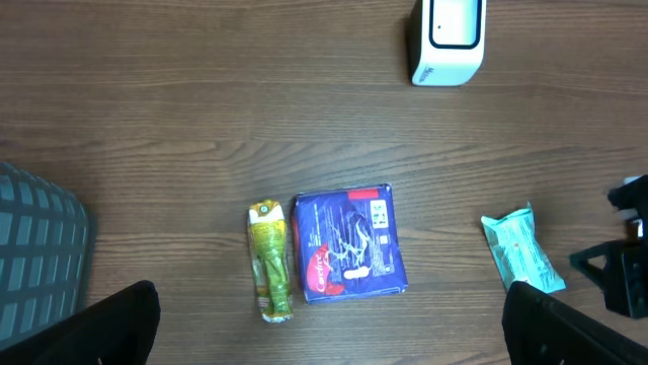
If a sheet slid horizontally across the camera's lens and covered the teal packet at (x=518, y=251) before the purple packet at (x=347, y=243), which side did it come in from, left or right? right
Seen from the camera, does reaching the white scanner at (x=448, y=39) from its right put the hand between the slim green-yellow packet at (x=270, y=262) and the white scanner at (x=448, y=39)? no
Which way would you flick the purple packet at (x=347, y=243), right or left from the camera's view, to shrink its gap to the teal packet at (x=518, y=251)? right
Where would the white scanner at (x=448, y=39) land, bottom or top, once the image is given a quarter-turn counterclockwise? top
